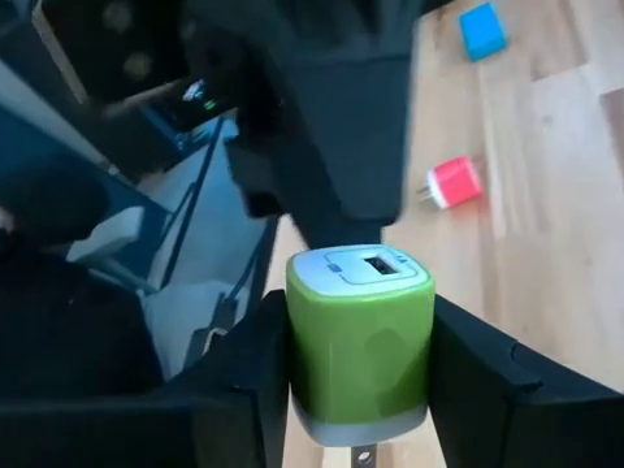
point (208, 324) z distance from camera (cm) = 38.7
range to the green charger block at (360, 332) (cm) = 8.1
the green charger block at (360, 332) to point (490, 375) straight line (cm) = 2.5
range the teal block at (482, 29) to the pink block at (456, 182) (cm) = 19.7
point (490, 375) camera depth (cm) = 6.5
